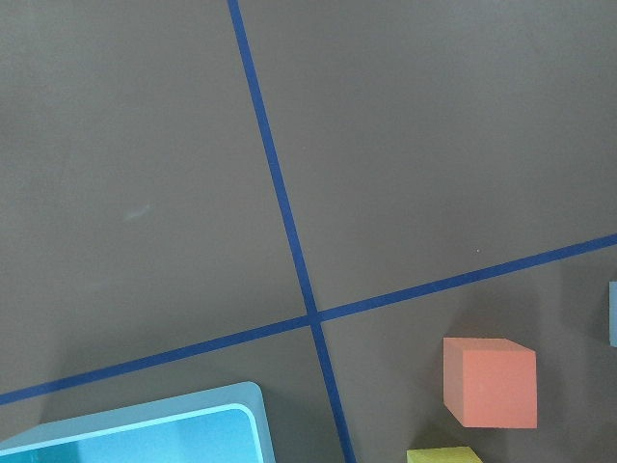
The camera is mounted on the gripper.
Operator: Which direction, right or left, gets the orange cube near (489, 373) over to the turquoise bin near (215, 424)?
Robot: left
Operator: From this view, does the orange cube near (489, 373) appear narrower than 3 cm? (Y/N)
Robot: N
